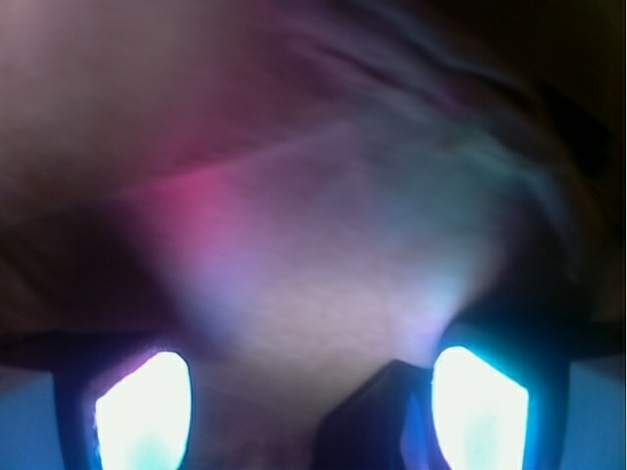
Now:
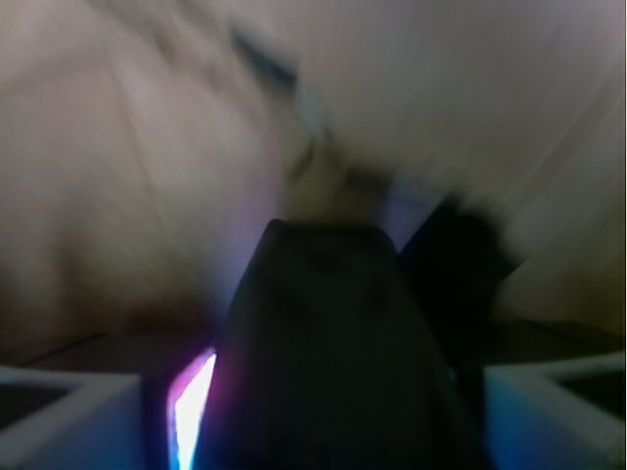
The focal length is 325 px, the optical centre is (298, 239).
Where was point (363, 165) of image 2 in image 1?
out of view
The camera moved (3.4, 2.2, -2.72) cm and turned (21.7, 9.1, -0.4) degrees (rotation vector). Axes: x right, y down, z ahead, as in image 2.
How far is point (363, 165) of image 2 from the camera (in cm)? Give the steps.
In image 1: out of view, so can't triangulate
Depth ≈ 6.4 cm
